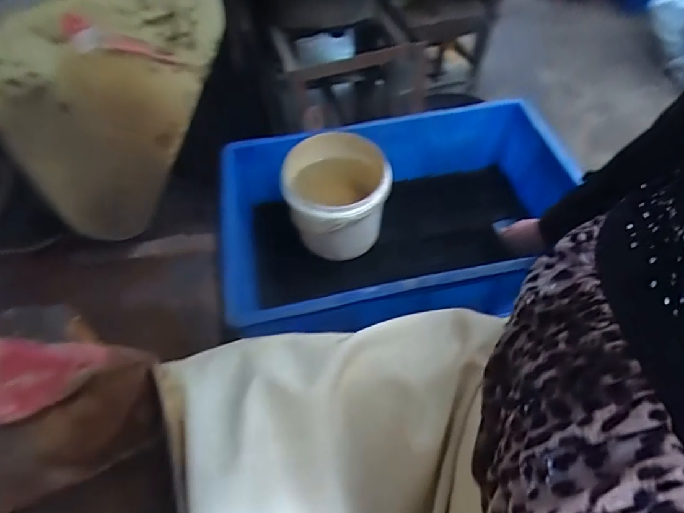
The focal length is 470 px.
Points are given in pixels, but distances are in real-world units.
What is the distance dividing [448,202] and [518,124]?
0.186 meters

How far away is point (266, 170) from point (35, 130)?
2.379 ft

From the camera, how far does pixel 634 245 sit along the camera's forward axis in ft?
0.757

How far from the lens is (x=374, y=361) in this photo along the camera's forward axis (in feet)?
1.420

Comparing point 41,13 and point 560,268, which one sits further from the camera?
point 41,13

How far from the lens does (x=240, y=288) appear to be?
784mm

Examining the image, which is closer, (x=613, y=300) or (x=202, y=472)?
(x=613, y=300)

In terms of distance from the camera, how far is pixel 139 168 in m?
1.298

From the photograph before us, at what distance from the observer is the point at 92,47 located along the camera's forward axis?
3.221 feet

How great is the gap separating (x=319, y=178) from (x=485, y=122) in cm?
31.2

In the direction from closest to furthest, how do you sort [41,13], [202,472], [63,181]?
[202,472] → [41,13] → [63,181]

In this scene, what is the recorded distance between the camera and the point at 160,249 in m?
1.530

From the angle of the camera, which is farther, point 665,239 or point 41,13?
point 41,13

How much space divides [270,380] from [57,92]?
100.9 centimetres

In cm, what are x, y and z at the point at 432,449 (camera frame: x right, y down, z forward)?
(7.8, 16.7, 40.4)

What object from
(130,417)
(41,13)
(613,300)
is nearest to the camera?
(613,300)

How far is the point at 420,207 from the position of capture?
863 millimetres

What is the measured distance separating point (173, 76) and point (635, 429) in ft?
3.804

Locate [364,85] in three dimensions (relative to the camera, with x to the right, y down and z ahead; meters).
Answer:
(0.097, -0.732, 1.993)

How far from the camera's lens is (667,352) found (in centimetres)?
19.3

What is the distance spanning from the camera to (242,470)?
379 millimetres

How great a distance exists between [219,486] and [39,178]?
1220 mm

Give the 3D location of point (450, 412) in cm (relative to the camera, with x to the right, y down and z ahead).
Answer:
(9.5, 13.7, 40.9)
